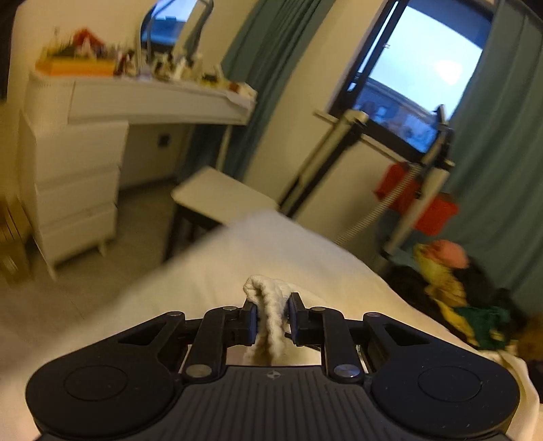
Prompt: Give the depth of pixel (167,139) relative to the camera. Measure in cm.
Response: 148.7 cm

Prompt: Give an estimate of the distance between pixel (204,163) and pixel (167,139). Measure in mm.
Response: 326 mm

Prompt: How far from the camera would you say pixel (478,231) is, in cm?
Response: 115.3 cm

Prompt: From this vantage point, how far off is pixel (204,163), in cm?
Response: 171.3 cm

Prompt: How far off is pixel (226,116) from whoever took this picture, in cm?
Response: 125.7 cm

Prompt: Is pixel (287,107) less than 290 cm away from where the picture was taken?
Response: Yes

